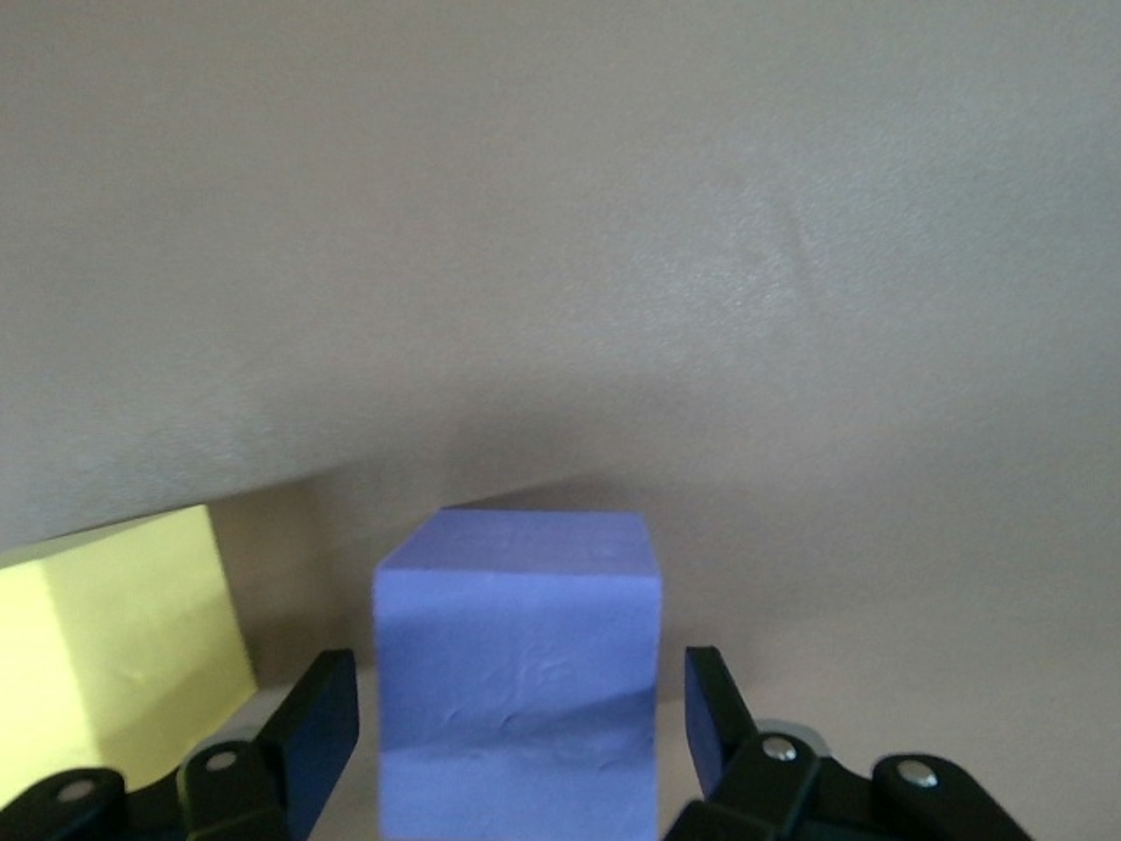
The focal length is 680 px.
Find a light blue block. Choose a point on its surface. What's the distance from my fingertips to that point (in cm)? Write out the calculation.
Where the fingertips would meet: at (520, 670), depth: about 16.4 cm
Light blue block: at (519, 617), depth: about 13.9 cm
Forward = object depth - fingertip depth = 13.9 - 16.4 = -2.5 cm
Right of the fingertips: about 0.1 cm
Down from the fingertips: about -2.0 cm
Distance = sqrt(forward^2 + right^2 + down^2) = sqrt((-2.5)^2 + 0.1^2 + (-2.0)^2) = 3.2 cm
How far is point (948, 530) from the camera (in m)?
0.20
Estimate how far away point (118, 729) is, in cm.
15.3
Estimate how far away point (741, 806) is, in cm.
9.1
